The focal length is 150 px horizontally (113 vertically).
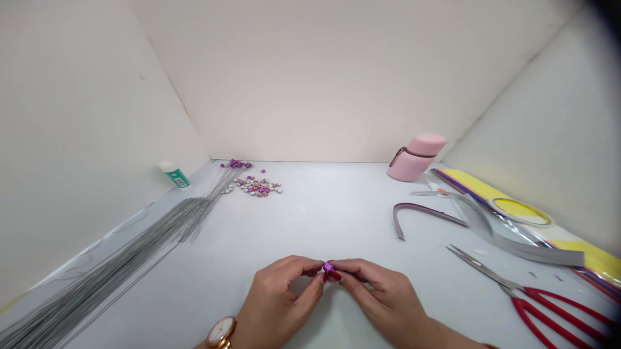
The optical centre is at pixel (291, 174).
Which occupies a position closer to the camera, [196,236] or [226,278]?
[226,278]

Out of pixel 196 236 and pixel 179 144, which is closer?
pixel 196 236

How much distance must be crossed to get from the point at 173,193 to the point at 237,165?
0.19 meters

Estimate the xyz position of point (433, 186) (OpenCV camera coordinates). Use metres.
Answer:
(0.389, 0.043, 0.414)

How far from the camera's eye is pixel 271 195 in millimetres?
379

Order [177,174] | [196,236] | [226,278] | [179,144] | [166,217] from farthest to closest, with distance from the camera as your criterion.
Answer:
[179,144] > [177,174] > [166,217] > [196,236] > [226,278]

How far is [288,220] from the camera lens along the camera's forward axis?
31.3 cm

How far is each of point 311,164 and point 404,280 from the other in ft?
1.32

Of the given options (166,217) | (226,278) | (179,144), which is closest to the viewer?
(226,278)

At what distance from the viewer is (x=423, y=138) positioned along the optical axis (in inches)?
14.07

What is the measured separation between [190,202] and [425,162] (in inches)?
23.52

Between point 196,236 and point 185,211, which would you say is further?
point 185,211

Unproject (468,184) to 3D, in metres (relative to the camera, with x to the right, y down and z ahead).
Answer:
(0.543, 0.039, 0.463)

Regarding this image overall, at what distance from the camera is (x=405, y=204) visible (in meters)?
0.34

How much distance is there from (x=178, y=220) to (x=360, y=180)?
0.46m

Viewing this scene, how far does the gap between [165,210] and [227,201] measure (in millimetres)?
128

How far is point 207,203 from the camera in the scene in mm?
348

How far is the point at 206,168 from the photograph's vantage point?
0.47 metres

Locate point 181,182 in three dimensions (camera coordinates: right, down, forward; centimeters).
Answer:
(-27.3, 2.4, 37.1)

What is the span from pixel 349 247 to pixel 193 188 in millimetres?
392

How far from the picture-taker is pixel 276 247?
0.27m

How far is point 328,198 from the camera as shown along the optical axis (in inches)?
14.72

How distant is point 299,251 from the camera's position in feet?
0.85
